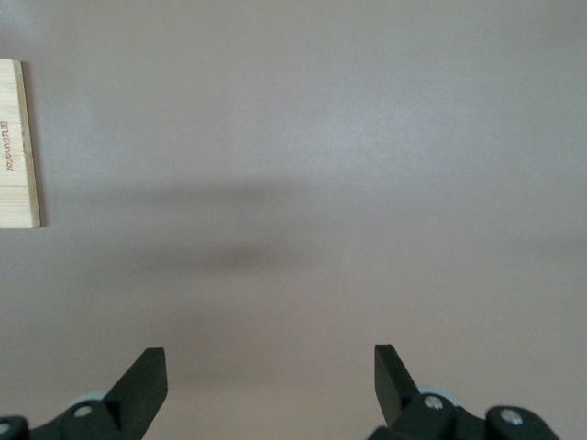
sensor-to-spot at pixel x=344, y=112 distance (millimetres): 502
sensor-to-spot at pixel x=21, y=40 distance (millimetres): 496
sensor-to-spot at pixel x=28, y=239 distance (millimetres): 544
sensor-to-spot at pixel x=109, y=158 distance (millimetres): 521
sensor-to-spot at pixel x=307, y=82 distance (millimetres): 496
